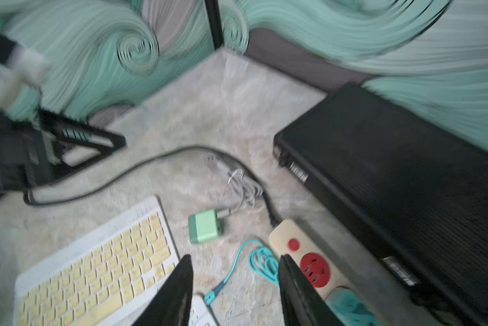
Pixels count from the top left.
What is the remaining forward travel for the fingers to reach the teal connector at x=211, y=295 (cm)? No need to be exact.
9cm
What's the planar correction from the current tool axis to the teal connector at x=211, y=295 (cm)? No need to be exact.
Left: 3cm / down: 18cm
